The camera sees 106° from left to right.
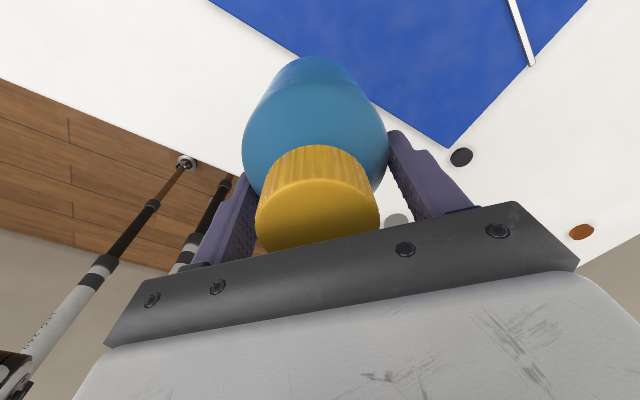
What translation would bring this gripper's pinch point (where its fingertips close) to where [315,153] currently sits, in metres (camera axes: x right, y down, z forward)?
(-0.002, 0.004, -0.061)

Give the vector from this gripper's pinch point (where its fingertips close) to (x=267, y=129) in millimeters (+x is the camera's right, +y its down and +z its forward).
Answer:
(-24, -9, -45)

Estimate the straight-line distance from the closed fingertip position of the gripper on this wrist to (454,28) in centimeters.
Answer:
35.5

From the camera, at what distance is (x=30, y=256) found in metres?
1.509

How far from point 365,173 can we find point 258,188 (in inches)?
2.14

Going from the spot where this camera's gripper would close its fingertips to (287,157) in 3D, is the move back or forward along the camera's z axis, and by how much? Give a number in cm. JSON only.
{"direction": "back", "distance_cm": 5.9}

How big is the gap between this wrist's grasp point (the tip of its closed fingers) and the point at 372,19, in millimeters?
306

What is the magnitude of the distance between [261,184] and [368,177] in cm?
5.0

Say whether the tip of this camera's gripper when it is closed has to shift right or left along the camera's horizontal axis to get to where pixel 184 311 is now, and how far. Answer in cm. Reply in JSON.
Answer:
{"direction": "left", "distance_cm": 3.6}

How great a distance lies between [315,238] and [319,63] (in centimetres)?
11.7

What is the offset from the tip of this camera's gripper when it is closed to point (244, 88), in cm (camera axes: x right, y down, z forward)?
(-12.4, -16.1, 24.7)

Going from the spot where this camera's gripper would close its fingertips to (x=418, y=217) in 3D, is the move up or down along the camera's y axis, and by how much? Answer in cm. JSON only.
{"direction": "down", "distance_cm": 2.9}

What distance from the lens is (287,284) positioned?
60 mm

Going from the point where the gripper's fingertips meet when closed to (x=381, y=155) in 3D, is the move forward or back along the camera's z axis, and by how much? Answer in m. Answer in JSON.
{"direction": "back", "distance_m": 0.033}

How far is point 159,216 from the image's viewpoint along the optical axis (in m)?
1.510

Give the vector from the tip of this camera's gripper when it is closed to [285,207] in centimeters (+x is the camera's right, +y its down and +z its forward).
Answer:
(-1.2, 2.4, -7.0)

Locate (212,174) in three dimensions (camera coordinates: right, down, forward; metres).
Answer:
(-0.594, -0.141, 1.341)

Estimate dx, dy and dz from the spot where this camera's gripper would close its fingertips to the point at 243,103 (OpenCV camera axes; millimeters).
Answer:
(-130, -142, 261)

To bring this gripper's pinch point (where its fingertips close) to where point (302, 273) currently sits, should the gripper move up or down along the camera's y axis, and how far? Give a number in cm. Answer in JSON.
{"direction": "down", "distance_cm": 4.0}

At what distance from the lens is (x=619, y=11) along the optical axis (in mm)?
350
